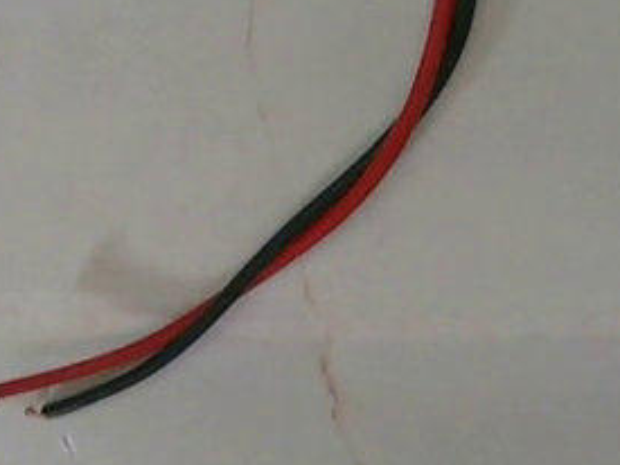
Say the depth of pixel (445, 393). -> It's about 16.8 cm away.
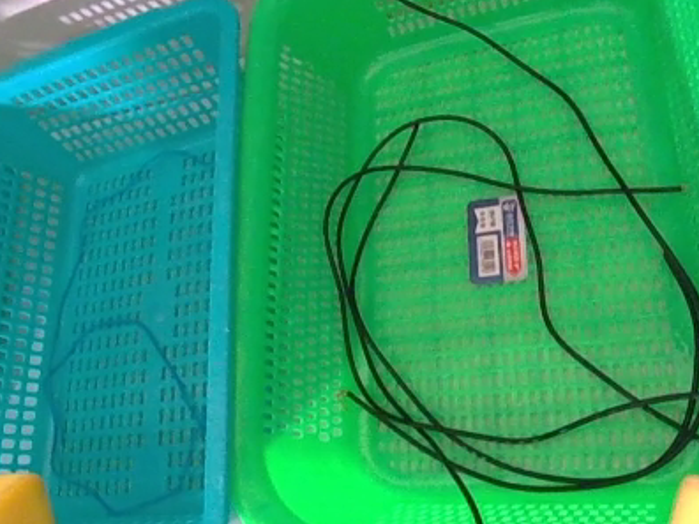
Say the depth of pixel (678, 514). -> It's about 9.2 cm away.
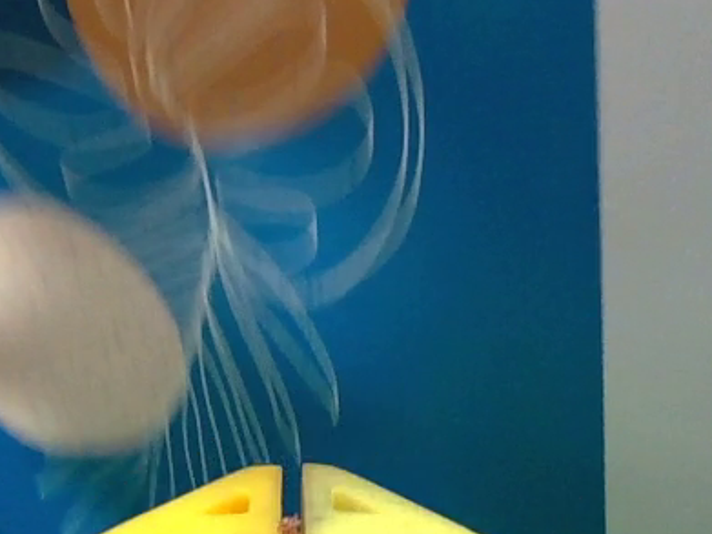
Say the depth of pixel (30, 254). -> It's about 38.7 cm away.
